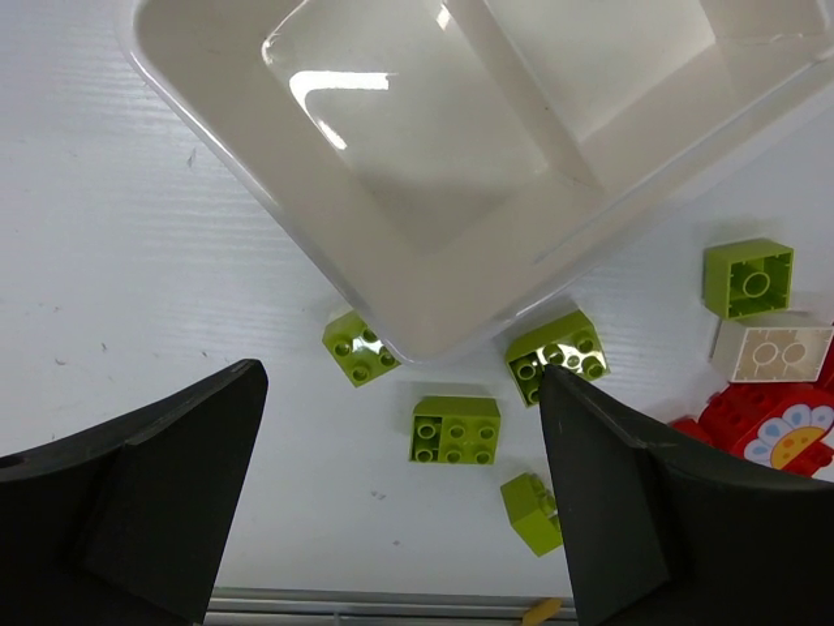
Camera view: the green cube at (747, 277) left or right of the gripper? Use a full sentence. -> Measured against the claw, the green cube at (747, 277) lies right.
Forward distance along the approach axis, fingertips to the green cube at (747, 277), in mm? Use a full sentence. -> The axial distance from the jaws to the green cube at (747, 277) is 90 millimetres.
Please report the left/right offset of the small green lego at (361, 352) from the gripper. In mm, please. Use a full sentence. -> Compared with the fingertips, the small green lego at (361, 352) sits off to the side by 21 millimetres to the left.
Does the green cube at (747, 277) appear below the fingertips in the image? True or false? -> False.
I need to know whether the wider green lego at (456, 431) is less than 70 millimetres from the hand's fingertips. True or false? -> false
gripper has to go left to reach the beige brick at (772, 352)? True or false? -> false
